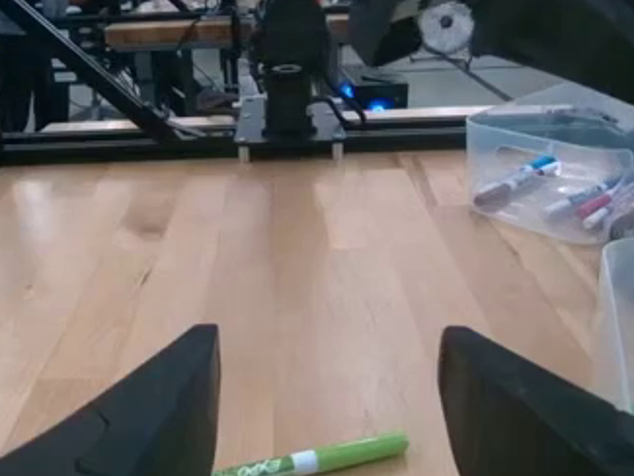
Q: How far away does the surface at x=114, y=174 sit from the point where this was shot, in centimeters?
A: 72.2 cm
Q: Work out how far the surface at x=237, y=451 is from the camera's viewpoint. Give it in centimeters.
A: 31.9 cm
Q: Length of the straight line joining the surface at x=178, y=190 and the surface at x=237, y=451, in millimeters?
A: 401 mm
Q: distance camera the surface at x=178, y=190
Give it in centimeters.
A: 67.0 cm
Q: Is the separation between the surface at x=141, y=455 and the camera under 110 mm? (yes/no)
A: Yes
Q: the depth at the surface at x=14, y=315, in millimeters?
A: 440 mm
